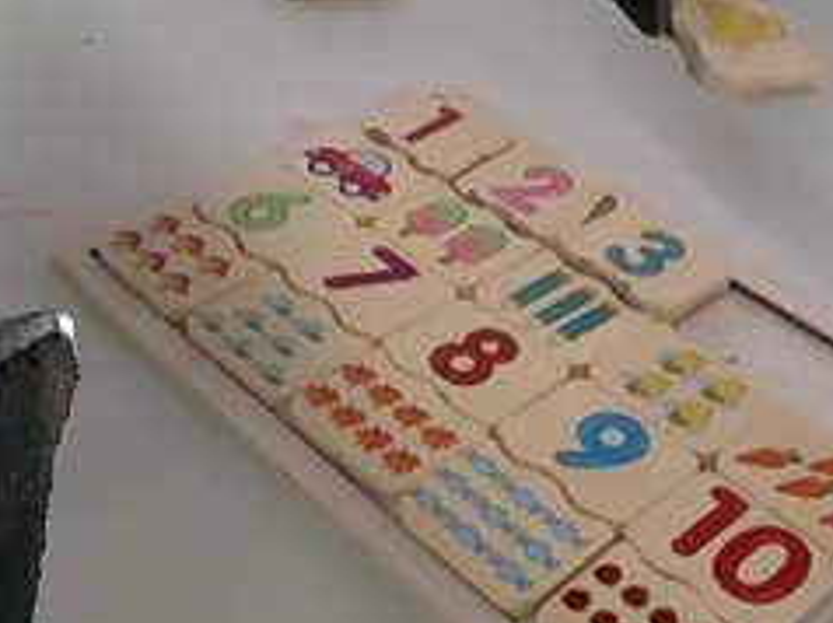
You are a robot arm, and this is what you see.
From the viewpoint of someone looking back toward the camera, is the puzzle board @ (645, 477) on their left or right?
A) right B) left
B
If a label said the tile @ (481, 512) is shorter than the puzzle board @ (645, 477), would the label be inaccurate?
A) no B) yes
A
